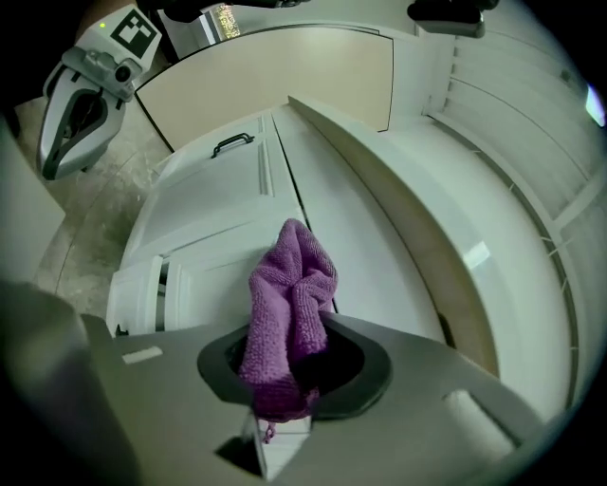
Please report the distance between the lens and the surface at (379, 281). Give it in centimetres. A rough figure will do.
13
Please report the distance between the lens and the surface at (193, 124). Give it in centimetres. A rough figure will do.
58
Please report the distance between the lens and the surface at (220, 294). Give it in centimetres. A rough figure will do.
14
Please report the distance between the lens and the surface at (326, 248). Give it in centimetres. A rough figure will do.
15
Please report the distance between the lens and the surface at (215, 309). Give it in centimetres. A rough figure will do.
14
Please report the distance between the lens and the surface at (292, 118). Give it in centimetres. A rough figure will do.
37
